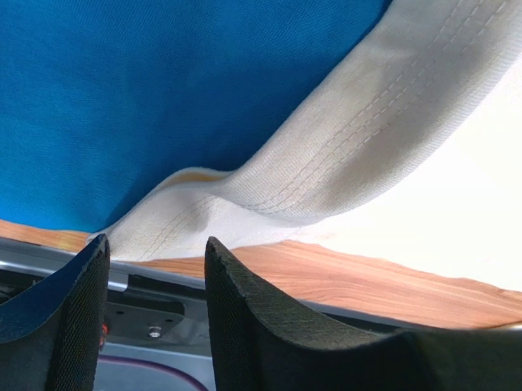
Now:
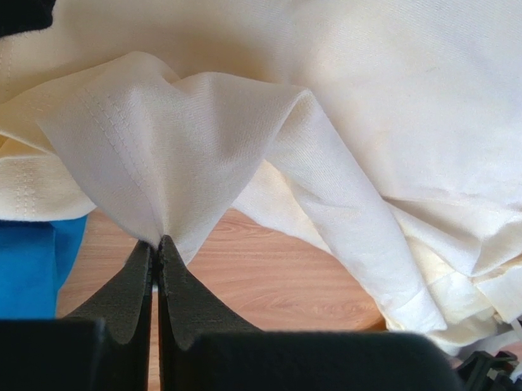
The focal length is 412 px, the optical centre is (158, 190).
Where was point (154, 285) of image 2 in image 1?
on the gripper
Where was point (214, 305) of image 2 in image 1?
on the gripper
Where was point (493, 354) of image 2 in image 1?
out of view
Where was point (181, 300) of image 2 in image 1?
on the gripper
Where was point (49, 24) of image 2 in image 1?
moved
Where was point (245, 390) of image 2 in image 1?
on the gripper
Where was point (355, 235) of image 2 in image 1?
out of view
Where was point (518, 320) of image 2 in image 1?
out of view
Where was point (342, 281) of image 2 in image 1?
out of view
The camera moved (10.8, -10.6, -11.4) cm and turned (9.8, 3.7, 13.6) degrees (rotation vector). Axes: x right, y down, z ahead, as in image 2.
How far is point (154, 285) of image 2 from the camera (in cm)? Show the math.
Same point in image 1: it moves with the camera, so can't triangulate
Depth ≈ 10.7 cm
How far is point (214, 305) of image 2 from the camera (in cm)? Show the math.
Same point in image 1: it moves with the camera, so can't triangulate
Depth ≈ 8.4 cm
